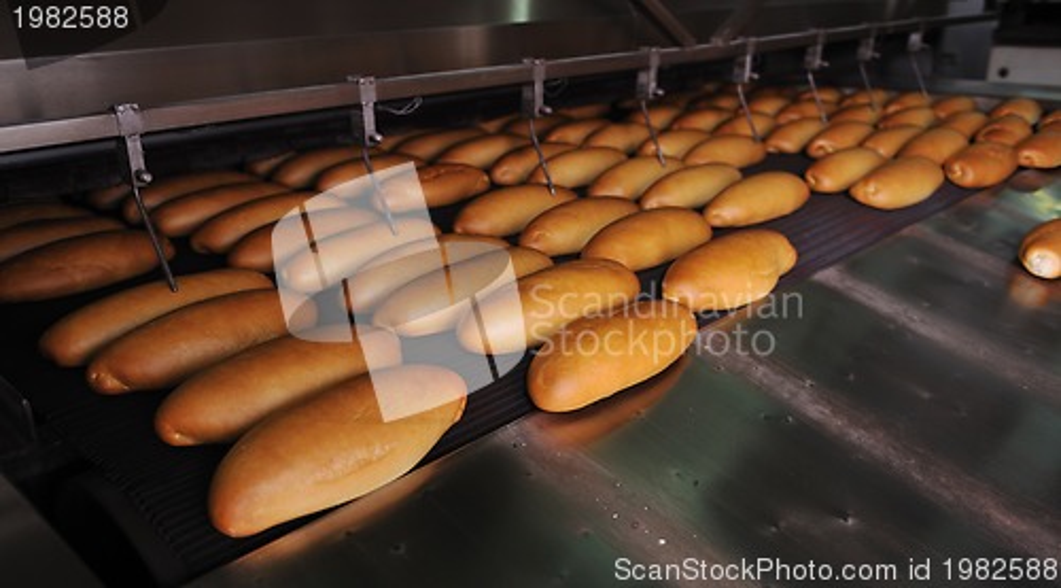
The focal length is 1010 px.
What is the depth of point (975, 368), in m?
1.01
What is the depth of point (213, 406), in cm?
82.2
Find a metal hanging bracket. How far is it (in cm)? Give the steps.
Position in the image: (138, 175)
Endpoints: (122, 105), (170, 289)
Apparent size = √((170 - 122)² + (289 - 105)²) = 190 px
Actual size ≈ 19.2 cm
Distance = focal length × actual size / apparent size = 1010 × 19.2 / 190 = 102.1 cm
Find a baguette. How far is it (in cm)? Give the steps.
Position in the image: (332, 448)
Endpoints: (209, 510), (463, 383)
Apparent size = √((463 - 209)² + (510 - 383)²) = 284 px
Actual size ≈ 21.9 cm
Distance = focal length × actual size / apparent size = 1010 × 21.9 / 284 = 77.9 cm
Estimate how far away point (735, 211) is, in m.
1.28
